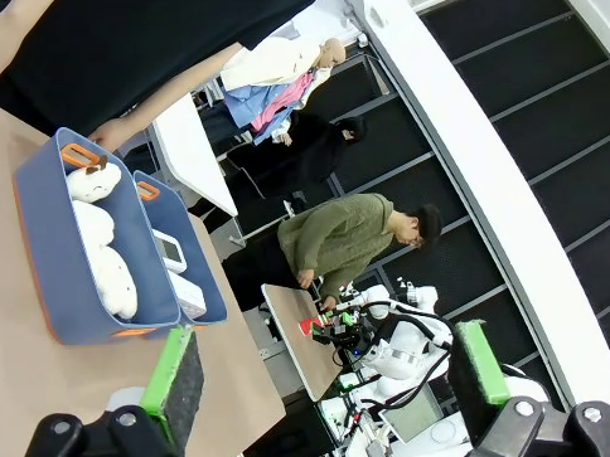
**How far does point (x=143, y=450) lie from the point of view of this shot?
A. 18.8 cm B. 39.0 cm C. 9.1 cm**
C

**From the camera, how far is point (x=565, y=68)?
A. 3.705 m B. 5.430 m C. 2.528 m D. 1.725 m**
A

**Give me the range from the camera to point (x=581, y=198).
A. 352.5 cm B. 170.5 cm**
A

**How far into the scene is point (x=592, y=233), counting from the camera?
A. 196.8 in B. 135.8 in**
B

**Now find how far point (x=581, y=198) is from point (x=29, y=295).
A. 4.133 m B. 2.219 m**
A

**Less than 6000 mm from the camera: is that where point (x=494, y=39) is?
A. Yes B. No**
A

